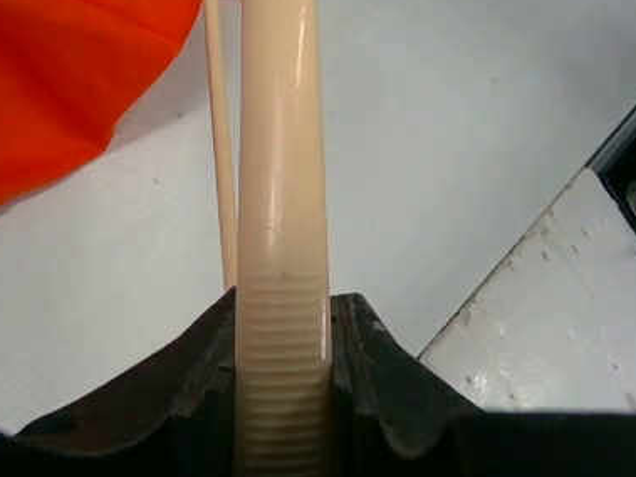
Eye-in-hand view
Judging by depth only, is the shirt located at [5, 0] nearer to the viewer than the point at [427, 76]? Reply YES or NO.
YES
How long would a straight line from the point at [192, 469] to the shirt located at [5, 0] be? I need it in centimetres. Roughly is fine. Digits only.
27
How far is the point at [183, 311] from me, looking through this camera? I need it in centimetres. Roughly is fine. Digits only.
33
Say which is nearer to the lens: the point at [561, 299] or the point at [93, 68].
point at [93, 68]
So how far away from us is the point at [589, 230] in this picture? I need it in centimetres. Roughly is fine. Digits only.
48
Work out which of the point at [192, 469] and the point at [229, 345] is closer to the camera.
point at [192, 469]
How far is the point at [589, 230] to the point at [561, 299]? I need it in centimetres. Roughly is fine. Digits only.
6
